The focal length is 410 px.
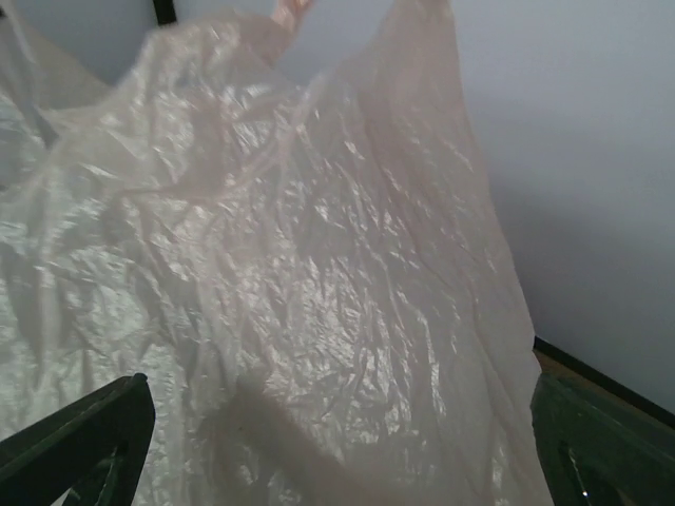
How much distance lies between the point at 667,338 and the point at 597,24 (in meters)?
0.40

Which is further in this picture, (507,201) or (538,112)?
(507,201)

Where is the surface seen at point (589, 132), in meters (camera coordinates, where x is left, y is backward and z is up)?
(-0.289, -0.465, 0.138)

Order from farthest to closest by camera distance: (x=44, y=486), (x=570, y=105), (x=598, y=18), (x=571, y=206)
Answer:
(x=571, y=206)
(x=570, y=105)
(x=598, y=18)
(x=44, y=486)

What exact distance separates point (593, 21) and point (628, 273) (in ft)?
1.00

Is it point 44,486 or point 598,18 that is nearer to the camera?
point 44,486

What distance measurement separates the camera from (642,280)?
0.52 metres

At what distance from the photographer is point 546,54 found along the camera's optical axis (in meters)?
0.45

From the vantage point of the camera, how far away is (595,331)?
1.955 feet

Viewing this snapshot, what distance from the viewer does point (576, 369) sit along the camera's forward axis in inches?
24.46

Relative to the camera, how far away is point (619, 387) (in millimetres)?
606

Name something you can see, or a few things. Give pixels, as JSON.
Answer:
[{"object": "bag", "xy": [317, 274]}]

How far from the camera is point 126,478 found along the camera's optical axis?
0.275 ft

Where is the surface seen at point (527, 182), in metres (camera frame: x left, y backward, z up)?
(-0.256, -0.544, 0.093)

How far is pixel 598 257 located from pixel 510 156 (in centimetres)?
17.6

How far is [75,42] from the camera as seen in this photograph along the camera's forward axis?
74.4 cm

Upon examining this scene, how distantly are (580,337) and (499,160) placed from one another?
0.991ft

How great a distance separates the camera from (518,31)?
0.46 metres
